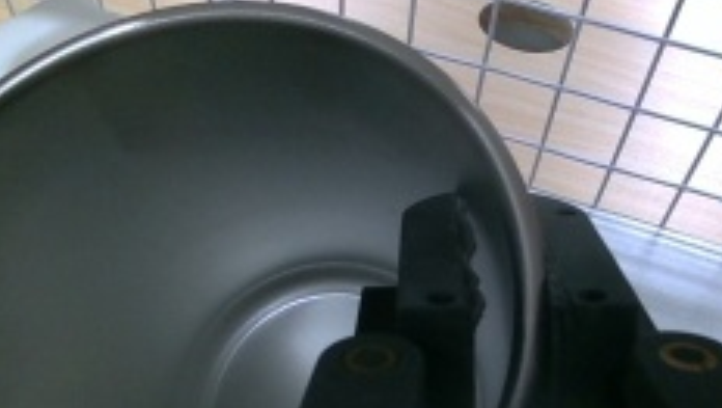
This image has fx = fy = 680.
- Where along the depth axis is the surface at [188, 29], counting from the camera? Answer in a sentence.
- I'd say 13.0 centimeters.
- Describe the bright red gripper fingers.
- The gripper fingers are black, not red.
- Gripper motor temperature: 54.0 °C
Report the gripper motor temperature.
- The gripper motor temperature is 54.0 °C.
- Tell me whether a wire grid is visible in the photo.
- Yes, a wire grid is visible.
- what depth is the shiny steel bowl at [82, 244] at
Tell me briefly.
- Roughly 15.2 centimeters.
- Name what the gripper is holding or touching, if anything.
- The rim of a metal container
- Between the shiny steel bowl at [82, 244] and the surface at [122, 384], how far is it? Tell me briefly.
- Best guess: 3.3 centimeters.
